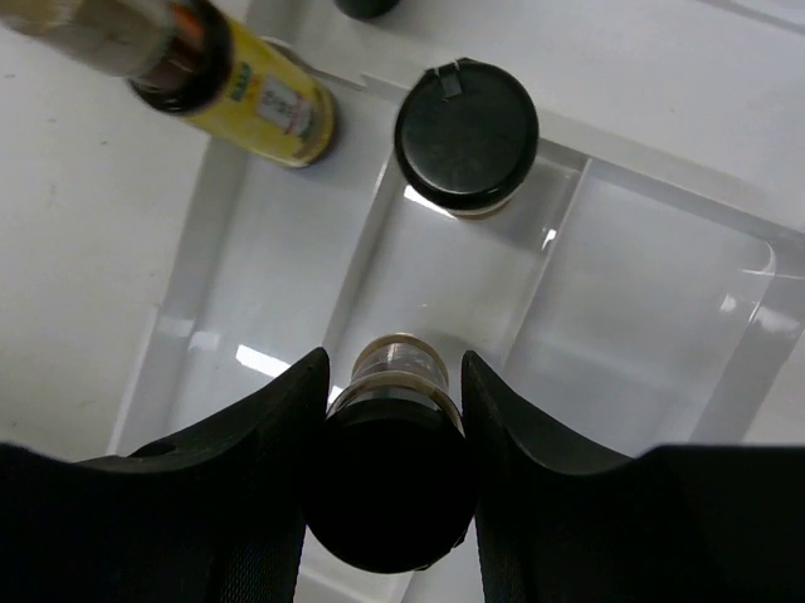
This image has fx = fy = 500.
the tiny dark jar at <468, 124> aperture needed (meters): 0.040
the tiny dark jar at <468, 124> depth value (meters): 0.136
